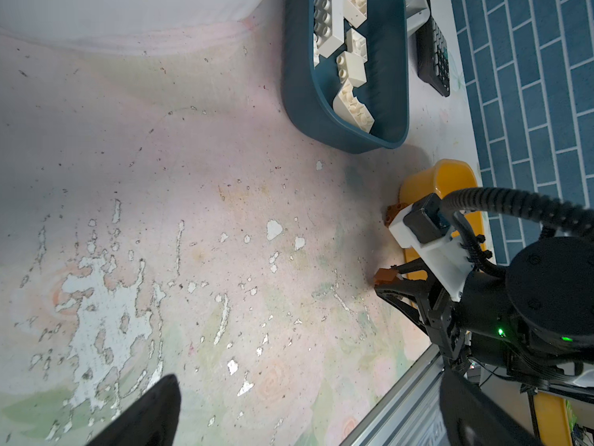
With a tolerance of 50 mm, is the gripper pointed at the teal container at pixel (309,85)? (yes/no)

No.

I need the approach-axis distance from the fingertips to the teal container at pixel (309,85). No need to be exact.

~9 in.

